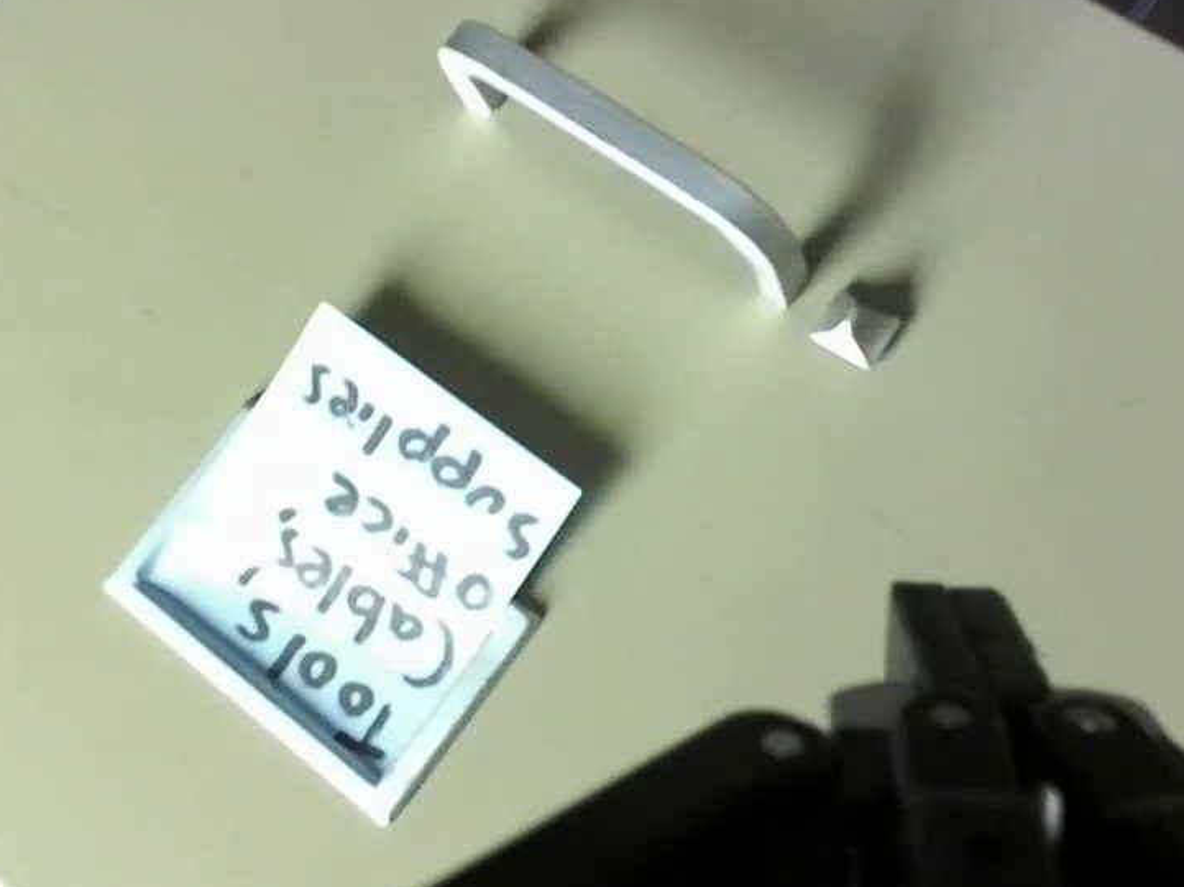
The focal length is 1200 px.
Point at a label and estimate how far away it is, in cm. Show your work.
Pixel: (370, 523)
Edge pixels: (249, 682), (455, 401)
Span in the image = √((455 − 249)² + (682 − 401)²) = 348 px
Physical span ≈ 7.7 cm
Distance = focal length × physical span ÷ span in the image = 1200 × 7.7 ÷ 348 = 26.6 cm
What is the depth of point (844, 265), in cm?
27.3
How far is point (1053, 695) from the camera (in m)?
0.137
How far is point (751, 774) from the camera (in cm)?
11.9
